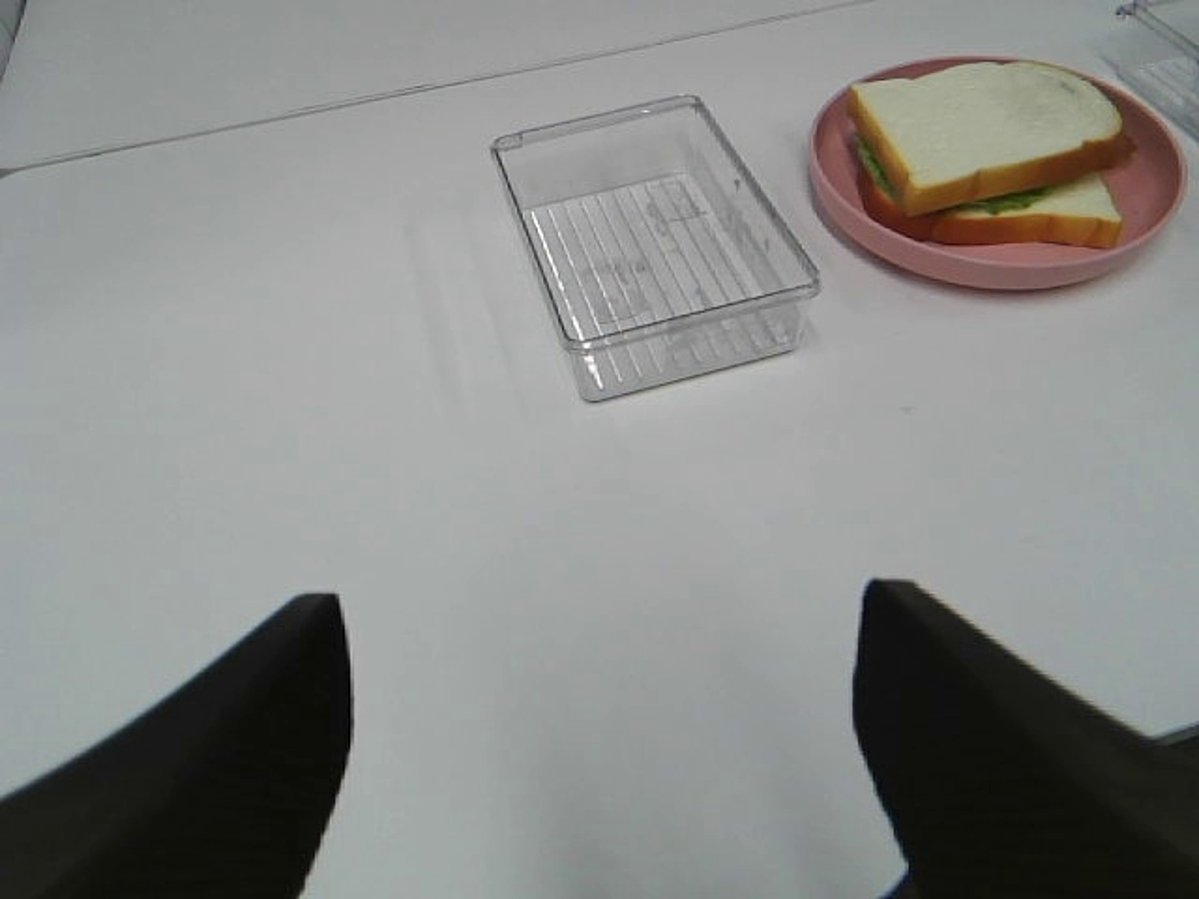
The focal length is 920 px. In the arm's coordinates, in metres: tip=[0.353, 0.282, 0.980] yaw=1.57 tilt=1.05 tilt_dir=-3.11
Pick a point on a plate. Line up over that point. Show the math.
Plate: at (975, 268)
Where the gripper would land: below the image
Offset right in the image ≈ 0.194 m
Offset up in the image ≈ 0.319 m
Image right, in the arm's axes = (cos(yaw), sin(yaw)) = (cos(1.57), sin(1.57)) = (0.001, 1.000)
Image up, in the arm's axes = (-sin(yaw), cos(yaw)) = (-1.000, 0.001)
Move = offset right × image right + offset up × image up = 0.194 × (0.001, 1.000) + 0.319 × (-1.000, 0.001) = (-0.319, 0.194) m
Target = tip + move = (0.353, 0.282) + (-0.319, 0.194) = (0.034, 0.476) m
Distance to move = √((-0.319)² + 0.194²) = 0.373 m
Already lined up (within 0.02 m)? 0.373 ≥ 0.02, so no
